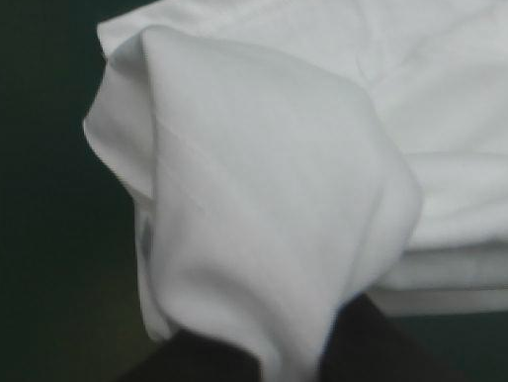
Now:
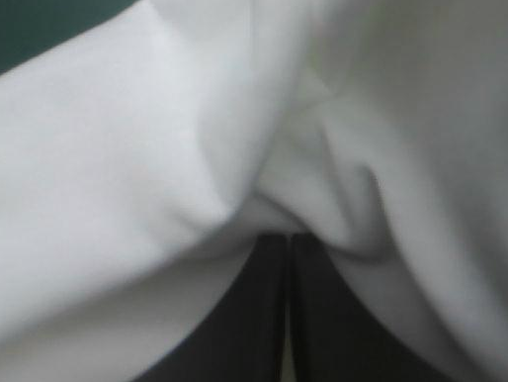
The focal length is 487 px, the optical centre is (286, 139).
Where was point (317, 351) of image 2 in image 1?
on the gripper
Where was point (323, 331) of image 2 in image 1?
on the gripper
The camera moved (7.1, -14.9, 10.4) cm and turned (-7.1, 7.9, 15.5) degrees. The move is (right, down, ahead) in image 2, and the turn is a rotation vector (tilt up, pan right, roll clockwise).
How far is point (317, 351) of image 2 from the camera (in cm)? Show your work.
Same point in image 1: it moves with the camera, so can't triangulate
Depth by eye ≈ 7.0 cm
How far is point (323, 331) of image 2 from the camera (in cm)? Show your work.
Same point in image 1: it moves with the camera, so can't triangulate
Depth by eye ≈ 7.6 cm
